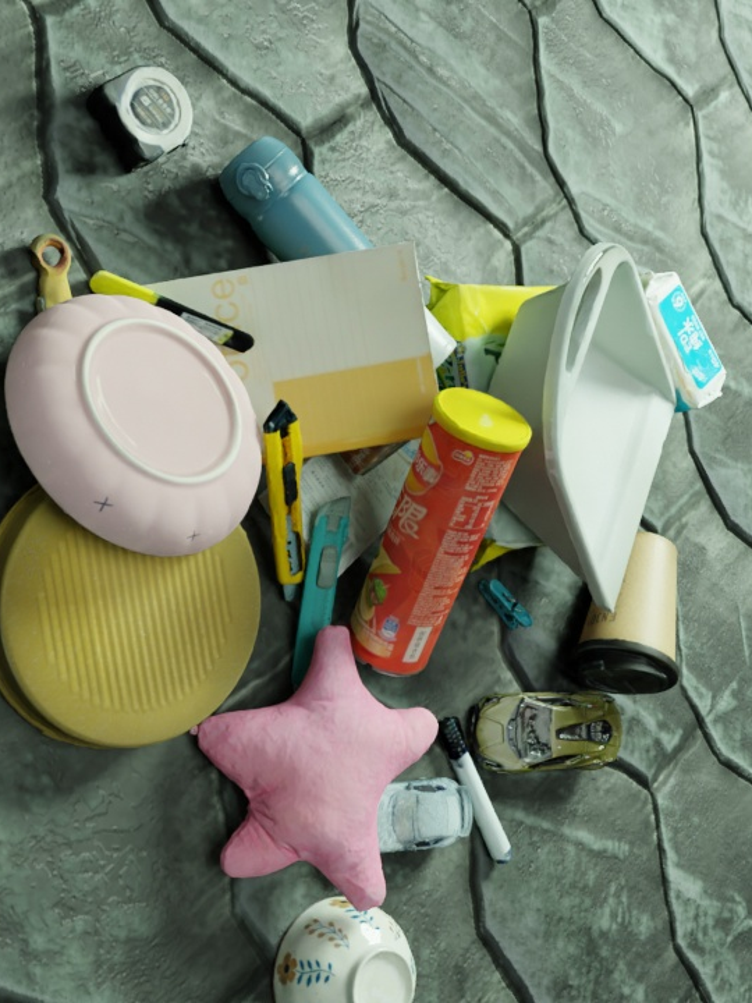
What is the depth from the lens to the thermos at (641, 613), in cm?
112.5
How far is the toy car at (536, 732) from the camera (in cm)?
108.1
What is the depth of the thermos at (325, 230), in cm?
98.2
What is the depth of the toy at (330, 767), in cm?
92.1
